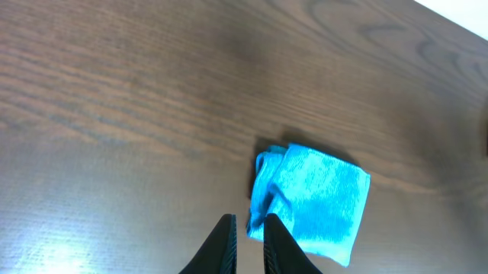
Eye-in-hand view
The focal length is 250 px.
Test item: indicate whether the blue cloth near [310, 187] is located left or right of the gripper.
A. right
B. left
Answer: A
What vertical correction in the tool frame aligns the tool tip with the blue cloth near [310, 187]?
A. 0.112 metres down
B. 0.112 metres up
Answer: A
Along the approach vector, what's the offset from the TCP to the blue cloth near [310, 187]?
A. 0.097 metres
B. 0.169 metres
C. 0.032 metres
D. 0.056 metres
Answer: B
